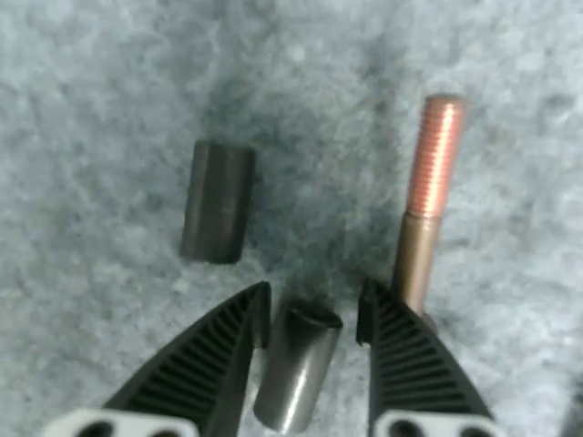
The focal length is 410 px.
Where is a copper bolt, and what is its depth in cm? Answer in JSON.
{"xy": [426, 195], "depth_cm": 10.3}
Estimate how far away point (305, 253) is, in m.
0.127
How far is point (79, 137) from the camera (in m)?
0.128
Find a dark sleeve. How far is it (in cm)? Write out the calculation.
Location: (295, 366)
Edges: (266, 353), (325, 373)
Size in pixels = √((325 − 266)² + (373 − 353)²) = 62 px
True size ≈ 1.9 cm
Distance from the camera = focal length × true size / size in pixels = 410 × 1.9 / 62 = 12.6 cm
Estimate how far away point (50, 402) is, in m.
0.138
